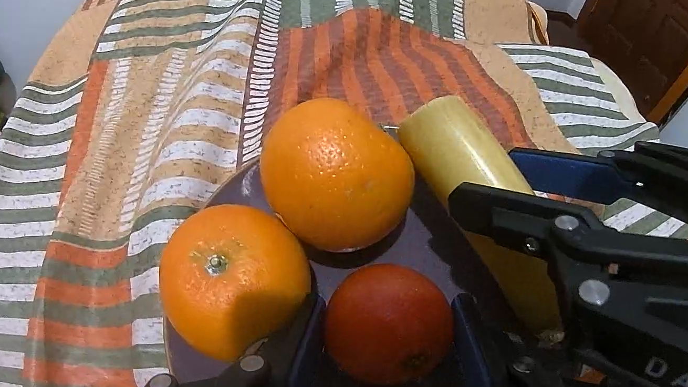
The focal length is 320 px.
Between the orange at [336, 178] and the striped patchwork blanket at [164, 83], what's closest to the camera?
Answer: orange
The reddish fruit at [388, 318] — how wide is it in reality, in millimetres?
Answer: 43
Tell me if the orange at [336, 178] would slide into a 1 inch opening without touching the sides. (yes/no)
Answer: no
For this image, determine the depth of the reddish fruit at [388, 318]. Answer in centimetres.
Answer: 9.6
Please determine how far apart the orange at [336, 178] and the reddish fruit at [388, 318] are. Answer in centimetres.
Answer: 5.0
